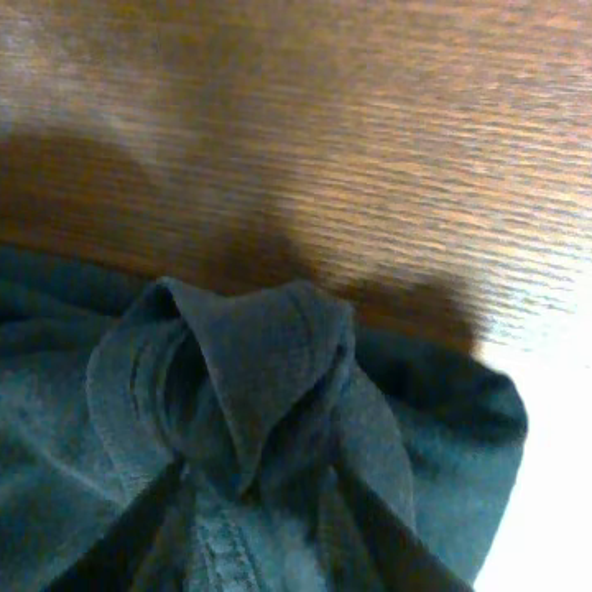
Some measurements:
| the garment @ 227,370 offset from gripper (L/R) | 0.5 cm to the left |
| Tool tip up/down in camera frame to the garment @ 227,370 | up |
